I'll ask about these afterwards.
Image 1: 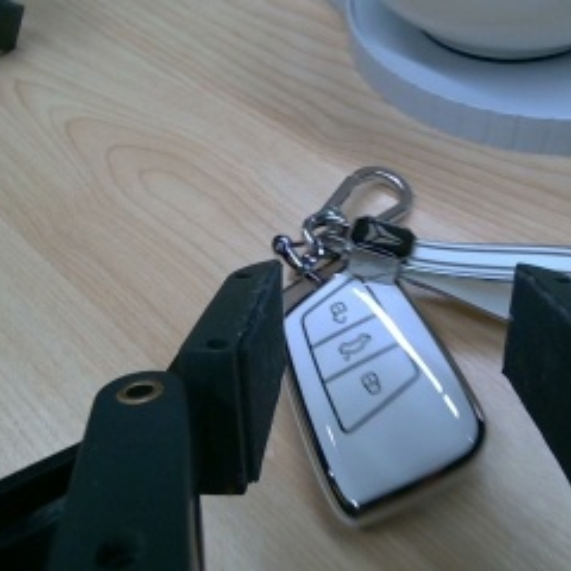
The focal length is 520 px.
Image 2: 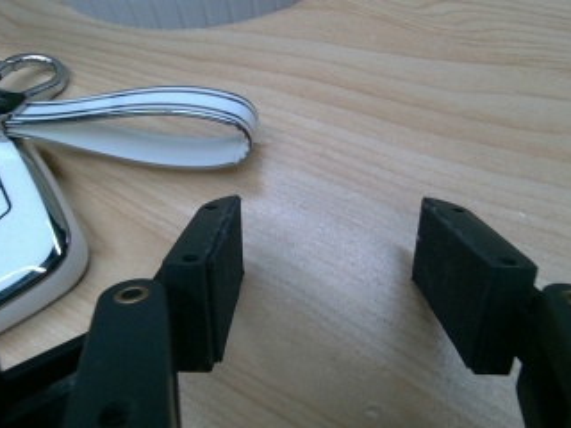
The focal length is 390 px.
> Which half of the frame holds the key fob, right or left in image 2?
Left.
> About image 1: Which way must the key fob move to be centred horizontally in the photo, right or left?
Left.
